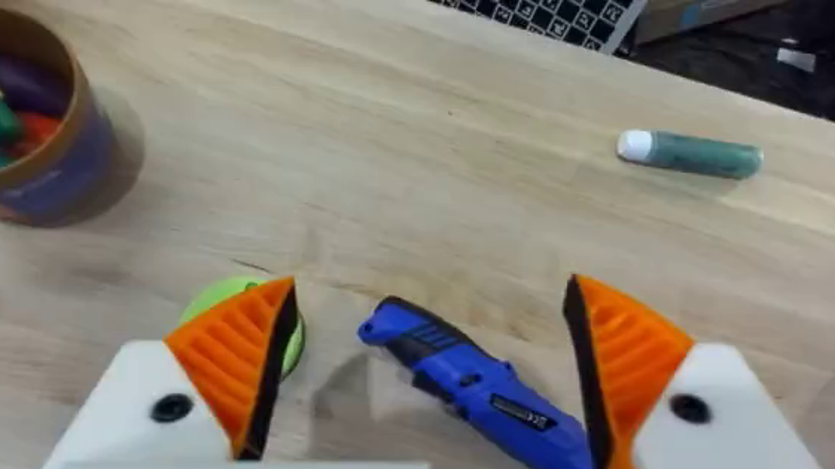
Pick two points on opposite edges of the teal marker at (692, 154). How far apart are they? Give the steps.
True size ≈ 13.6 cm
Edges: (618, 143), (761, 165)
Size in pixels = √((761 − 618)² + (165 − 143)²) = 145 px
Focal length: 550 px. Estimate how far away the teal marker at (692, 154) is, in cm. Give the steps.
Depth = focal length × true size ÷ size in pixels = 550 × 13.6 ÷ 145 = 51.6 cm
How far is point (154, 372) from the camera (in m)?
0.128
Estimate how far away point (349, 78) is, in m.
0.512
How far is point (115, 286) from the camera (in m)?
0.426
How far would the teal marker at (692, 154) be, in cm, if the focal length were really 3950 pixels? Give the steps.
Depth = focal length × true size ÷ size in pixels = 3950 × 13.6 ÷ 145 = 370.5 cm
